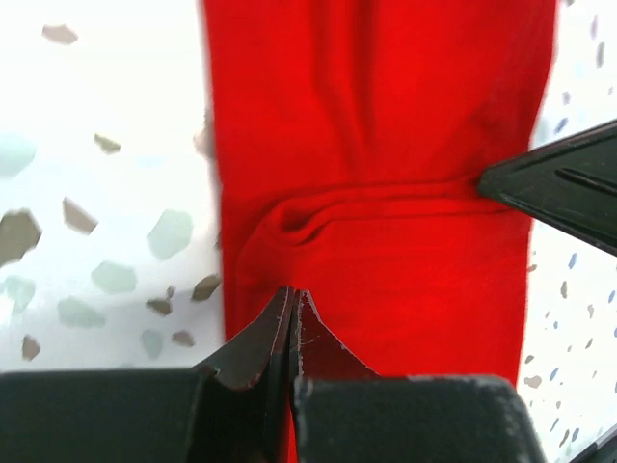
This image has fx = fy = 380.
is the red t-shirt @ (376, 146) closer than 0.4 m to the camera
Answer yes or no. yes
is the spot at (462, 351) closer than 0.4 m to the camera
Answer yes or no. yes
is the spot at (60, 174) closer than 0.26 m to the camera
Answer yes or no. yes
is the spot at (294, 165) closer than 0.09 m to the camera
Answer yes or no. no
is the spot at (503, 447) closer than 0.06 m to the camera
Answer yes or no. yes
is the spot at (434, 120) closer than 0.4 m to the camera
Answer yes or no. yes
